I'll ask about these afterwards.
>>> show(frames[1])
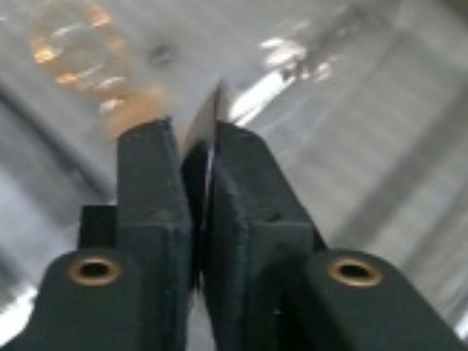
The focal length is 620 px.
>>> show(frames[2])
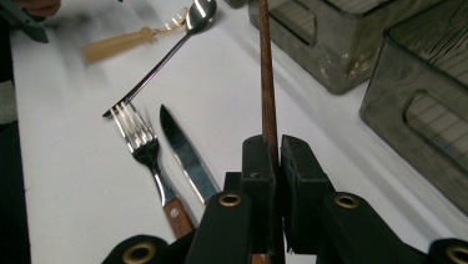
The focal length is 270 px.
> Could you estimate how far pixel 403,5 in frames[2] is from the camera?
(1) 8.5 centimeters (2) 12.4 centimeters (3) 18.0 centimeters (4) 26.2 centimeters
(3)
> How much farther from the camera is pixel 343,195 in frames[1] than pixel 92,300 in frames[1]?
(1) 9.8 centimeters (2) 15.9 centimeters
(2)
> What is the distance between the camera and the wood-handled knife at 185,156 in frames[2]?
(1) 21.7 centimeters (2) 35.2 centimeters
(1)
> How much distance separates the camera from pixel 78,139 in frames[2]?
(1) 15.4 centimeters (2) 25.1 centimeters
(2)
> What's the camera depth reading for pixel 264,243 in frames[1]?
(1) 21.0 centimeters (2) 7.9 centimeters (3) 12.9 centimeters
(2)
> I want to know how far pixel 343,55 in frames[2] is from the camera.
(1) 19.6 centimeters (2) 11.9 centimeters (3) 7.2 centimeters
(1)
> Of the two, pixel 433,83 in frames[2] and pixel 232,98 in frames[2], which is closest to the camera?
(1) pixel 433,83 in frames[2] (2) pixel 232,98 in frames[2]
(1)
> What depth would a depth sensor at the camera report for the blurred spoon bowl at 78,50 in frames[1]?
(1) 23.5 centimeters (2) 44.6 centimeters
(1)
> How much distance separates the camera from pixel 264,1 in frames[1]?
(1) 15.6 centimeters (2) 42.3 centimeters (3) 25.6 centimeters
(3)
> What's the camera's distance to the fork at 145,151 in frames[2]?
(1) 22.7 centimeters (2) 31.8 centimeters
(1)
